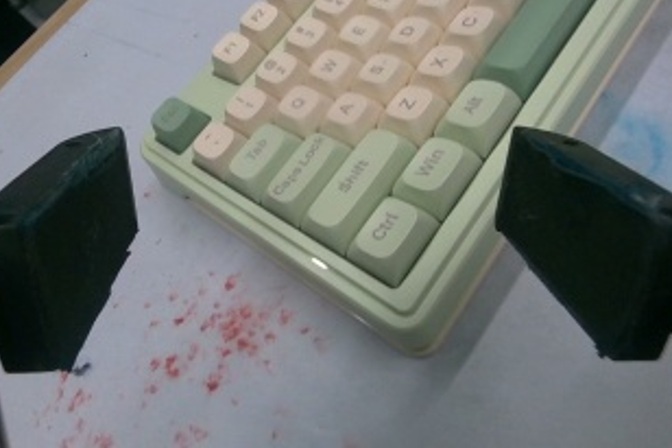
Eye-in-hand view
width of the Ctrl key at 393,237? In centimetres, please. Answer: 1.7
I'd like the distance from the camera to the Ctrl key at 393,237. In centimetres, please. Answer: 13.0
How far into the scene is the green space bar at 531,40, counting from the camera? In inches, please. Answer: 5.8
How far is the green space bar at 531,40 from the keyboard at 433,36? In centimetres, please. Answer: 3.2
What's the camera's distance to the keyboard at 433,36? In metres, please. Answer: 0.166
